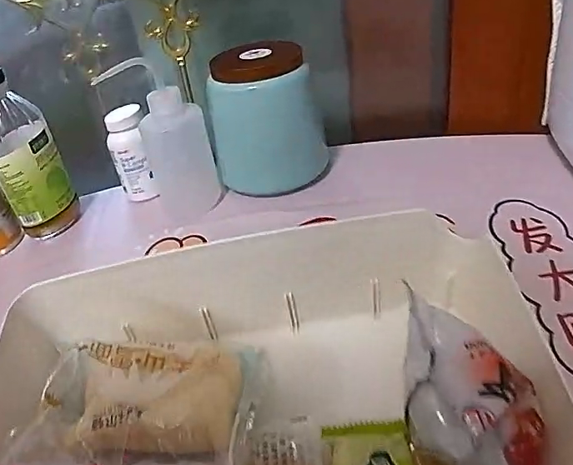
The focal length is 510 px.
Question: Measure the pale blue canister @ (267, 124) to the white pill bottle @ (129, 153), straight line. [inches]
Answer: ~5.9 in

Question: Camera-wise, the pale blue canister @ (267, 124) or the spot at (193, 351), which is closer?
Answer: the spot at (193, 351)

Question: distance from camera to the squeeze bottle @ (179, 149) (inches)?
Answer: ~18.4 in

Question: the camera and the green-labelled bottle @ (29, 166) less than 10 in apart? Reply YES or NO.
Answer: NO

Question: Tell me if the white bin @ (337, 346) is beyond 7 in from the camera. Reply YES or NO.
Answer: YES

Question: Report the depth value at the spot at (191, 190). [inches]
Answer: ~19.4 in

